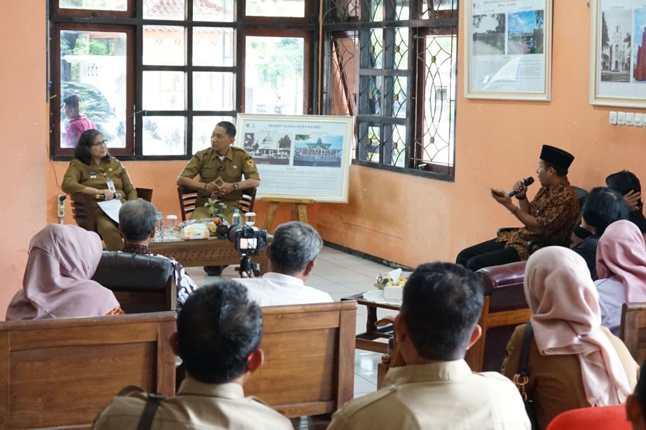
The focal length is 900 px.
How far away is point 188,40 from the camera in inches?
342

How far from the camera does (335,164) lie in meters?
8.34

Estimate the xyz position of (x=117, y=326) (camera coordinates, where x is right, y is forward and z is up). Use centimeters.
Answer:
(-67, 291, -36)

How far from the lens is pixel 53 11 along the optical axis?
26.8ft

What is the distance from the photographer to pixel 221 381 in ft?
5.82

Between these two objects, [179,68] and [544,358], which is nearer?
[544,358]

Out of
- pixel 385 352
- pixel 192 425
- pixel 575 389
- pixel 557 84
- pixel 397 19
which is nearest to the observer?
pixel 192 425

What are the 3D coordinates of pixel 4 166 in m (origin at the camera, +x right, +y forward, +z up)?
(-1.87, 5.30, 0.28)

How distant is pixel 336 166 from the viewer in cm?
833

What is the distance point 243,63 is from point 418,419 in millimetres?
7441

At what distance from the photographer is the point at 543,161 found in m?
5.78

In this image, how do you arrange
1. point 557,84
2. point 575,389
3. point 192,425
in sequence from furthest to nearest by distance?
point 557,84 > point 575,389 > point 192,425

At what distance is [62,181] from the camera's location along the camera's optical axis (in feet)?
25.5

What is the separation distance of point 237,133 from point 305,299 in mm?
5252

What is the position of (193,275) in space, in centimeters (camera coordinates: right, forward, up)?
(-110, 766, -52)

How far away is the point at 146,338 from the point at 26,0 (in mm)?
2993

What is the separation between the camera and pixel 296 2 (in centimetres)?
909

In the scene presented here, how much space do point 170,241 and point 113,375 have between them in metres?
3.57

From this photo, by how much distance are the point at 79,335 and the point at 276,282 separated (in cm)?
80

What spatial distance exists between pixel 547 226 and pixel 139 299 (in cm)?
286

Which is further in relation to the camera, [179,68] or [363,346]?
[179,68]

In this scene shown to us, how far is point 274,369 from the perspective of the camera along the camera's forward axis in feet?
10.3

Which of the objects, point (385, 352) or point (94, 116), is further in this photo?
point (94, 116)
